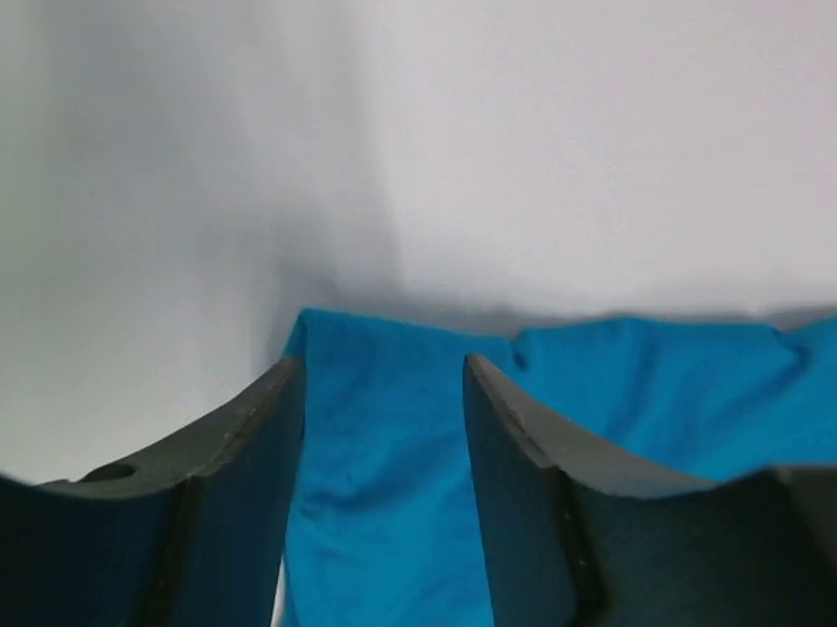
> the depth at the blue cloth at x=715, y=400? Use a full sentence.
From where the picture was taken, the blue cloth at x=715, y=400 is about 0.249m away.
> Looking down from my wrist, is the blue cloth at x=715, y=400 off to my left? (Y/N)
N.
